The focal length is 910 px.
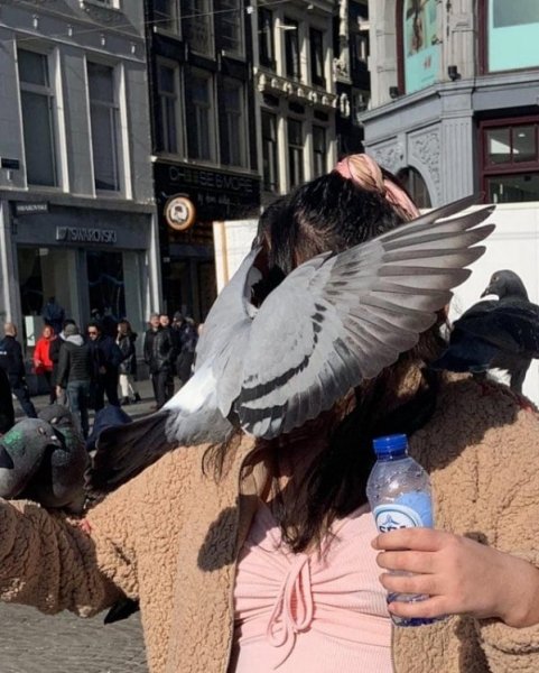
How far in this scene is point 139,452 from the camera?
1.57 meters

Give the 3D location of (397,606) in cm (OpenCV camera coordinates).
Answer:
(17, 35, 118)

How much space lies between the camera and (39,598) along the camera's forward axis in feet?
5.16

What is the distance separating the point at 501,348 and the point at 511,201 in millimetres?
10320

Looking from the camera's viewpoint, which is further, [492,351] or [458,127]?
[458,127]

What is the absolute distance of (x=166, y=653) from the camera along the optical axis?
5.02 ft

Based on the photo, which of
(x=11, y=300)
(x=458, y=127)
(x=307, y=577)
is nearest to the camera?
(x=307, y=577)

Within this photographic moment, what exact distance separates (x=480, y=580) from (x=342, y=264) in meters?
0.49

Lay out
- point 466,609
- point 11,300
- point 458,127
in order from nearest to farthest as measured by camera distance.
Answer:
point 466,609 < point 458,127 < point 11,300

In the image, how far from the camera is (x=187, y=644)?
1.43 meters

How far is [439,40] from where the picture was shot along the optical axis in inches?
448

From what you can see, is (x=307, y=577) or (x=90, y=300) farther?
(x=90, y=300)

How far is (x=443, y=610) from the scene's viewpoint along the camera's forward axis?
3.76 ft

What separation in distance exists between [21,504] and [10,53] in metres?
16.4

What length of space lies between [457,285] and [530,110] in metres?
10.6

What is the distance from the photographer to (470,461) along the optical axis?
52.9 inches

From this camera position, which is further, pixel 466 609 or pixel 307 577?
pixel 307 577

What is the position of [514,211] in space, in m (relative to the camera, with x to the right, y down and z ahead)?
(1.86, -0.95, 6.86)

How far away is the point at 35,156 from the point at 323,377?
1681 centimetres

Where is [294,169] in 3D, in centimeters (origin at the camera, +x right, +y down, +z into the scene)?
(70, -471, 2562)

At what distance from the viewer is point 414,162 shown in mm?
12023

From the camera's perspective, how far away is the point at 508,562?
3.92 feet

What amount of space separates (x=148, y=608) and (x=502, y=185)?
10.7 m
